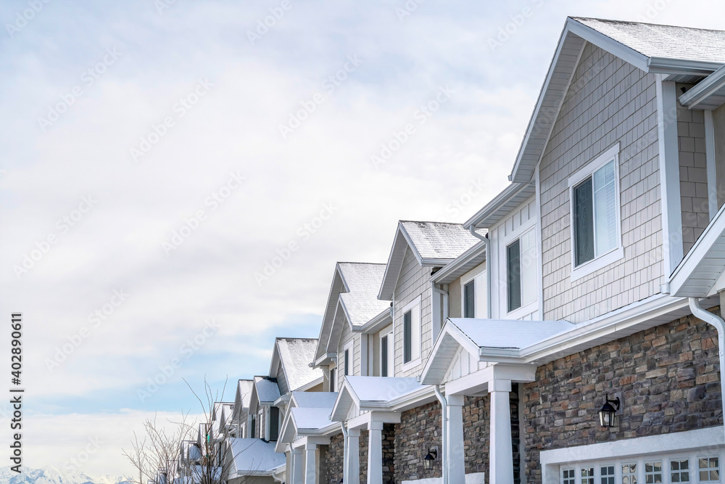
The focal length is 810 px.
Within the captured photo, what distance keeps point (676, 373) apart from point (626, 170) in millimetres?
2640

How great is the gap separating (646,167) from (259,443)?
1050 inches

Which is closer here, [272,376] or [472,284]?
[472,284]

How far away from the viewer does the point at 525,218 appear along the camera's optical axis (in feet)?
42.2

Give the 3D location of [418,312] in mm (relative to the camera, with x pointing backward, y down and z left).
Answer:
(-17953, 1563, -1249)

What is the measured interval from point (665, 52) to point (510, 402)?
5378 mm

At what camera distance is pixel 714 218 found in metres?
6.65

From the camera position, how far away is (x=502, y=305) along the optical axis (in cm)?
1335

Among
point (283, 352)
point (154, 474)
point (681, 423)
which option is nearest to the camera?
point (681, 423)

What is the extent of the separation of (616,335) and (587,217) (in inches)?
76.1

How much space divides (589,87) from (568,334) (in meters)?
3.42

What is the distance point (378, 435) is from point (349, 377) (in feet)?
5.15

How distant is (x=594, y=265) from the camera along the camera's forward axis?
1034 cm

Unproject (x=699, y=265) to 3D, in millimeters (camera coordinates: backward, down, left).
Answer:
(-6914, 199, -2889)

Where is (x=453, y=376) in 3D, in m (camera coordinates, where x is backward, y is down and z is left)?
(-12.38, 2.07, -1.40)

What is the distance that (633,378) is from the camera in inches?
356

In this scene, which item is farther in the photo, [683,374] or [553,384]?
[553,384]

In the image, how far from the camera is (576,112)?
11109mm

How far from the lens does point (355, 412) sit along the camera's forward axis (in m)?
18.1

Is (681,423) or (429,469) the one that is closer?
(681,423)

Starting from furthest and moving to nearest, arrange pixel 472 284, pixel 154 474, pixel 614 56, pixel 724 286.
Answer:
pixel 154 474 > pixel 472 284 > pixel 614 56 > pixel 724 286

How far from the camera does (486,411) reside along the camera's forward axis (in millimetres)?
12984

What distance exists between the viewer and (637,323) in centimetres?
867
